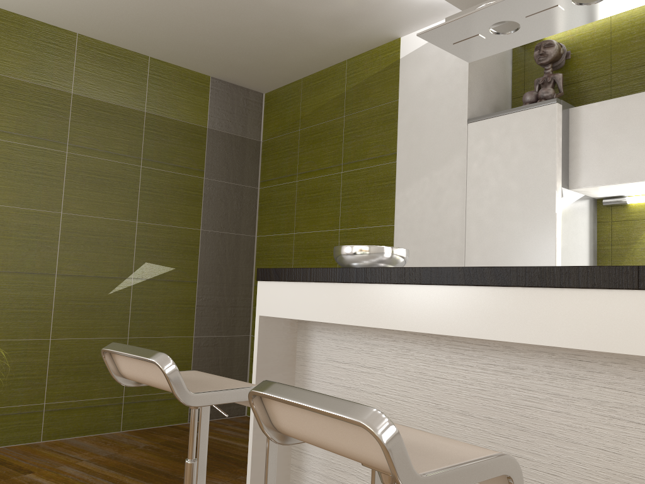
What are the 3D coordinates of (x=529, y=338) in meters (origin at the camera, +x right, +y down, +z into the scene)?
(0.52, 0.24, 1.40)

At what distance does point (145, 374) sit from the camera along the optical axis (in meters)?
1.69

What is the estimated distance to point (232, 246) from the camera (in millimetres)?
4613

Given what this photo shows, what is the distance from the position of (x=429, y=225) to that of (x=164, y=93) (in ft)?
7.56

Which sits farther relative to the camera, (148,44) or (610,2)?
(148,44)

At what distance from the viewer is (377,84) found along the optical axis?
3.83 metres

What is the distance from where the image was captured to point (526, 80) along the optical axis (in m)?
3.50

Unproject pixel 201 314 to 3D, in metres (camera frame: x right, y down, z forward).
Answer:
(-0.96, 0.57, 4.40)

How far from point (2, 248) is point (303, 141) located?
2.22 metres

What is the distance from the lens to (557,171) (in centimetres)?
281

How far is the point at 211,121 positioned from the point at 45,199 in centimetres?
143

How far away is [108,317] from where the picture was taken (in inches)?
155

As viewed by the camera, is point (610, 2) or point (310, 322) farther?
point (310, 322)

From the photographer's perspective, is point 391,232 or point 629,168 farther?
point 391,232

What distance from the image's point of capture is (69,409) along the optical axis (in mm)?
3734

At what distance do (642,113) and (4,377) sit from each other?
3890mm

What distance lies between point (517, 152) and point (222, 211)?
245cm

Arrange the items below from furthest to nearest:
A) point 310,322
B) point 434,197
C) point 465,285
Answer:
point 434,197 > point 310,322 > point 465,285

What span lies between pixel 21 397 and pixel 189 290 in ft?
4.39

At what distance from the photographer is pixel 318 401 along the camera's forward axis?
101 cm

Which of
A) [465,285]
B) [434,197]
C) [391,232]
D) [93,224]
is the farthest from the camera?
[93,224]

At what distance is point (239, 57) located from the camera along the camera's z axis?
4.15 meters

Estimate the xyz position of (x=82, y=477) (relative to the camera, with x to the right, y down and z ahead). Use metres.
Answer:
(-1.29, 1.26, 3.00)
